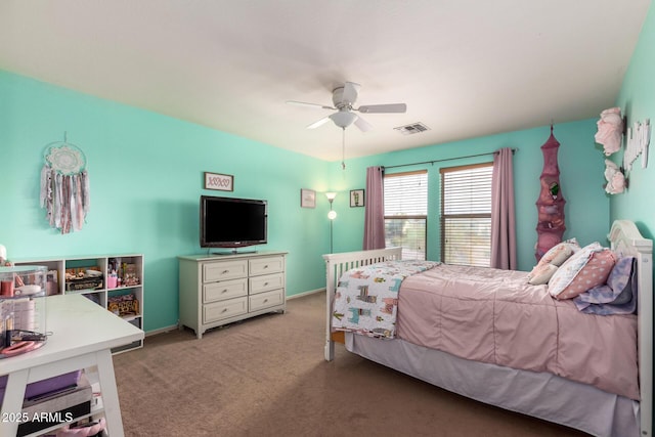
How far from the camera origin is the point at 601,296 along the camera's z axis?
1628 mm

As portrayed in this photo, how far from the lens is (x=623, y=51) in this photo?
2131mm

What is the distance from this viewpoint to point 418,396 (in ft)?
6.97

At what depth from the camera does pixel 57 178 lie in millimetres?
2678

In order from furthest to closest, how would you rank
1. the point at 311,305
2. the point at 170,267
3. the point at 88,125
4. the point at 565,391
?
the point at 311,305 > the point at 170,267 > the point at 88,125 > the point at 565,391

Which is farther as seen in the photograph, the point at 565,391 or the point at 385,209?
the point at 385,209

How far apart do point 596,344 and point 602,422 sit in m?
0.43

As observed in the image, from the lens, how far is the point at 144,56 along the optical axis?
222cm

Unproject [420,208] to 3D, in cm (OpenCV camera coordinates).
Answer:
(145, -16, 472)

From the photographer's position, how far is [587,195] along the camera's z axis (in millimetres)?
3441

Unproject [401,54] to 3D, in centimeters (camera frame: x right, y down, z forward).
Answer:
(54, -119, 219)

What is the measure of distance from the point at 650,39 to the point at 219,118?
355 centimetres

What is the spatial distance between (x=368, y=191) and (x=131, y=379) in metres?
3.90

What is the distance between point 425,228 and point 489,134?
156 cm

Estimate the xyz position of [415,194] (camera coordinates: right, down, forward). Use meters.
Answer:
(1.39, -0.37, 4.78)

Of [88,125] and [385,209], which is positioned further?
[385,209]

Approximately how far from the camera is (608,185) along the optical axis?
2.62 m

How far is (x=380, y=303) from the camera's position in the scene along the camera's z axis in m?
2.37

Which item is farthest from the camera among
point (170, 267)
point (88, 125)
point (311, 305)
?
point (311, 305)

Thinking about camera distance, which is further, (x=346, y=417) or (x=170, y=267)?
(x=170, y=267)

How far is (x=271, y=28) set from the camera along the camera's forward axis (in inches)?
75.2

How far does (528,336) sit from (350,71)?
2.22 m

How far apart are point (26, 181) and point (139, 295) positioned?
1.36 metres
